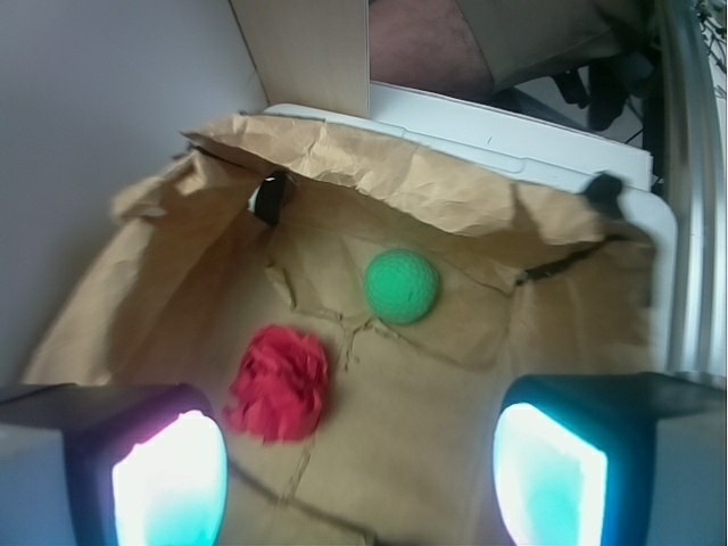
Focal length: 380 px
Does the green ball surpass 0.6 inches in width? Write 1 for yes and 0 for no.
1
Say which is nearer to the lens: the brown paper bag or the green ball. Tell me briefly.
Pretty sure it's the brown paper bag.
